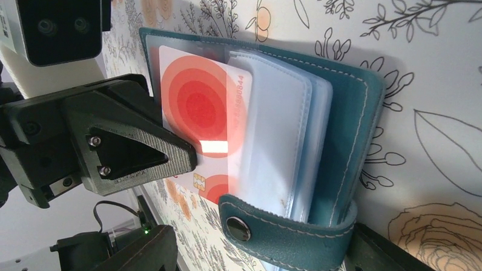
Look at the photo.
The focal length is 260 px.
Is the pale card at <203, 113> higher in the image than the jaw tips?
yes
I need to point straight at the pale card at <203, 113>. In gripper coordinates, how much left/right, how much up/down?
3.1 cm left / 3.0 cm up
